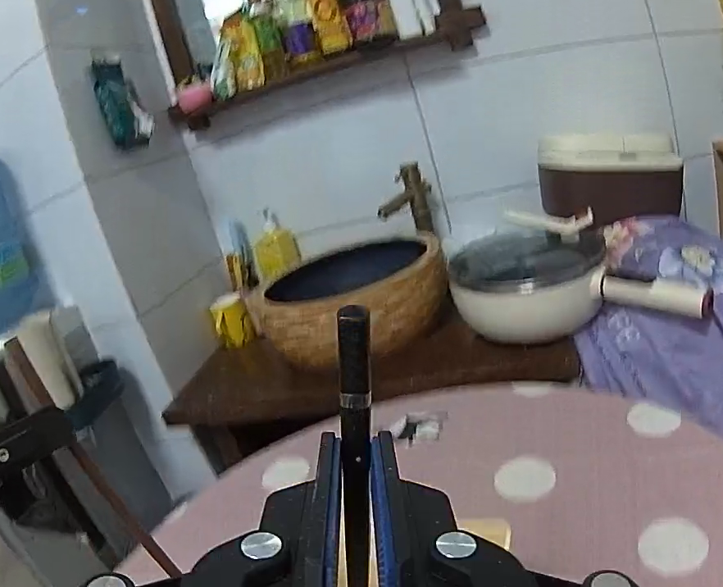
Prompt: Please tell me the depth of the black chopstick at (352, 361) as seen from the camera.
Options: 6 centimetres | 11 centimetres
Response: 11 centimetres

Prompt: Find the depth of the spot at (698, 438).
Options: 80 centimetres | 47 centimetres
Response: 47 centimetres

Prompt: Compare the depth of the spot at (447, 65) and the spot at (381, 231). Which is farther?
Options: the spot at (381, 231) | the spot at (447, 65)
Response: the spot at (381, 231)

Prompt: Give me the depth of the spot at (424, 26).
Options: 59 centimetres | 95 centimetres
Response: 95 centimetres

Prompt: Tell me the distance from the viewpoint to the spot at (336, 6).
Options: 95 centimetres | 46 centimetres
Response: 95 centimetres

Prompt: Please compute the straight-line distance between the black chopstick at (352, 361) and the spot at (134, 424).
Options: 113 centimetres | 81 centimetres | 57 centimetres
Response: 113 centimetres

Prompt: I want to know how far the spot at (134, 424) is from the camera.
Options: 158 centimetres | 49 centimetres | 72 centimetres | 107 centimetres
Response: 107 centimetres

